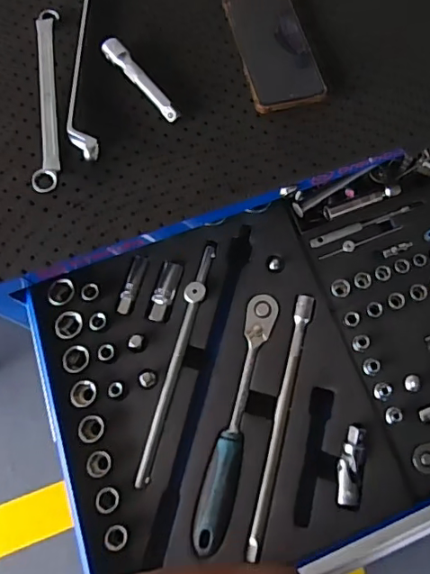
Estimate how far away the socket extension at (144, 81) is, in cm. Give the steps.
Edges: (104, 41), (178, 117)
Physical size ≈ 11.5 cm
Size in pixels = √((178 - 104)² + (117 - 41)²) = 106 px
Focal length ≈ 510 px
Distance from the camera = focal length · physical size / size in pixels = 510 · 11.5 / 106 = 55.3 cm
